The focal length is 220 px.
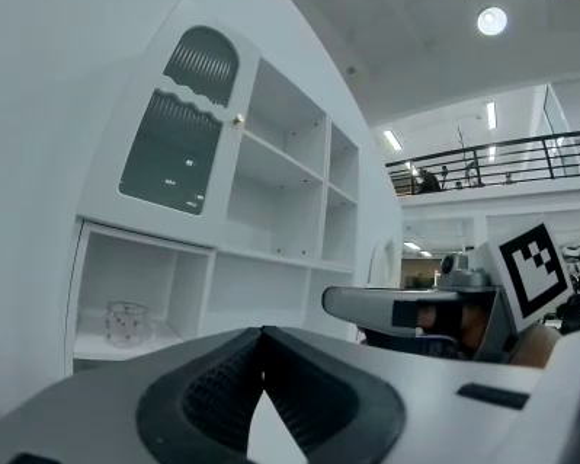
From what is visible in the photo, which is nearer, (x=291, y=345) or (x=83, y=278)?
(x=291, y=345)

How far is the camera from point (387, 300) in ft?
0.530

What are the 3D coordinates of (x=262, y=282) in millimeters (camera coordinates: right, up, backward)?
(-112, -214, -904)

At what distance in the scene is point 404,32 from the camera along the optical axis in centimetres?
310.9

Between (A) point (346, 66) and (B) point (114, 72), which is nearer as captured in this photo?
(B) point (114, 72)

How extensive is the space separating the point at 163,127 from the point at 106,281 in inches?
17.33

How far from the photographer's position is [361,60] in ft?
12.469

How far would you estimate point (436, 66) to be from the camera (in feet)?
11.375

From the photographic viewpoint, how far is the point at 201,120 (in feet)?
1.444

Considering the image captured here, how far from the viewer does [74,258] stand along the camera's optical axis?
0.275 meters

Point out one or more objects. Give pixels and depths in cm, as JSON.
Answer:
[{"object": "cabinet door", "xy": [178, 137], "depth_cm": 40.3}]

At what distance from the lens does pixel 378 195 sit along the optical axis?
185.2 centimetres

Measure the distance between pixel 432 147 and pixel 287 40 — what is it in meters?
5.176

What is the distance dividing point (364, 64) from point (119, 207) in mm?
5327

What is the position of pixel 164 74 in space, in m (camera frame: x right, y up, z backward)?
(-0.269, 0.350, -0.366)

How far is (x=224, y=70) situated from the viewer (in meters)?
0.479

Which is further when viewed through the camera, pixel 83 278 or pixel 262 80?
pixel 262 80

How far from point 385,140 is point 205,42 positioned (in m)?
5.839
